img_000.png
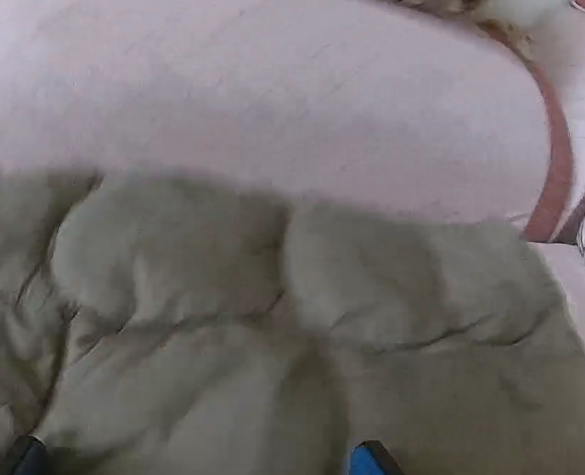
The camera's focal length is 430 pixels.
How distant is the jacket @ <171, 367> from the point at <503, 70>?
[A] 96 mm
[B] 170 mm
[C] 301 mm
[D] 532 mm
D
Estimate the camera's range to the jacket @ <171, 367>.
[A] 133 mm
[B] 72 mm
A
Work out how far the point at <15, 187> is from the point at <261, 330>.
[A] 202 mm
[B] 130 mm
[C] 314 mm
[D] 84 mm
B
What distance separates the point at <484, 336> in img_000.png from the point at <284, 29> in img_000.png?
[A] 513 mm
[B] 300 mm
B
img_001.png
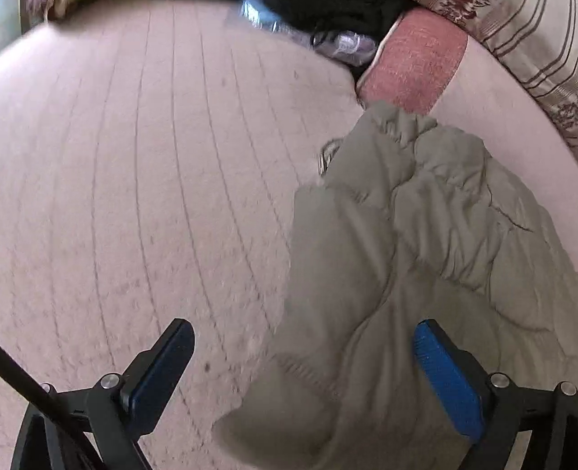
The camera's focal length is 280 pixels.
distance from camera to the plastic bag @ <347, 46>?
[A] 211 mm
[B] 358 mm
B
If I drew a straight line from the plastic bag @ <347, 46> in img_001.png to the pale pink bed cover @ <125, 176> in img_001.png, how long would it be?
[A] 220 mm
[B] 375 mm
B
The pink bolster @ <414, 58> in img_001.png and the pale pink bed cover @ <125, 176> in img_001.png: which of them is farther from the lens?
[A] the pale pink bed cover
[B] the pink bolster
B
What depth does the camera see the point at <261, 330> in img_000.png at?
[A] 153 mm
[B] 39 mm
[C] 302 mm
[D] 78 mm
A
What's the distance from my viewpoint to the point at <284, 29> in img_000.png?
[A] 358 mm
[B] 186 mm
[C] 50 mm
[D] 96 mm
A
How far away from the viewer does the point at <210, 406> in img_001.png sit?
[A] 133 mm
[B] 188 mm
A
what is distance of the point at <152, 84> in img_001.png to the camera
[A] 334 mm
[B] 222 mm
B
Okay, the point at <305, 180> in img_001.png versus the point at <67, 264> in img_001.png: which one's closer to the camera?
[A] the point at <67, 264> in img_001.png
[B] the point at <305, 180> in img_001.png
A
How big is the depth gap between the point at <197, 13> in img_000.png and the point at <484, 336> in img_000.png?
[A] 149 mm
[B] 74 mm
A
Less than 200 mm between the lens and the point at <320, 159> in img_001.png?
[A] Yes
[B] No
B
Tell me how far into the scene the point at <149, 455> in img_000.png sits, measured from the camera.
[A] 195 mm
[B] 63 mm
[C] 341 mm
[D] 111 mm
D
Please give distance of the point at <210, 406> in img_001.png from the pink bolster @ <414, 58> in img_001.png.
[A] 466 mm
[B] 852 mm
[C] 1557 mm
A
